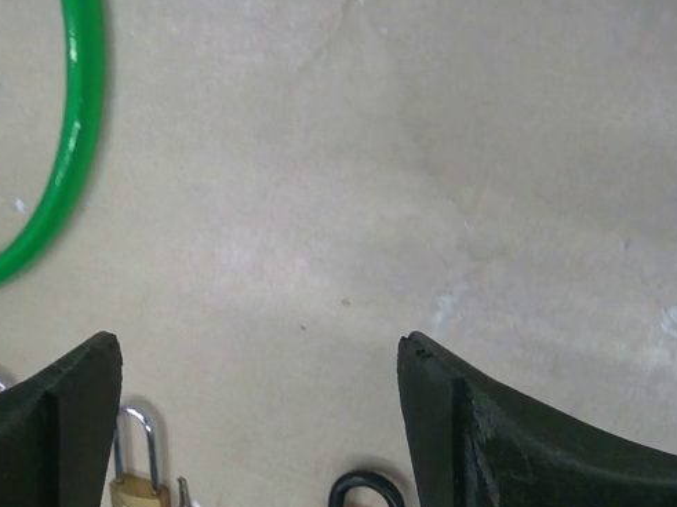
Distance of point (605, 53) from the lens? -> 18.0 cm.
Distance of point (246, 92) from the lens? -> 21.1 cm.
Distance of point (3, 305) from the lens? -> 27.6 cm.
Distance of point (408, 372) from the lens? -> 14.0 cm.
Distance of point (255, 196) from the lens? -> 22.2 cm.
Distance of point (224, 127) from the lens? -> 21.7 cm.
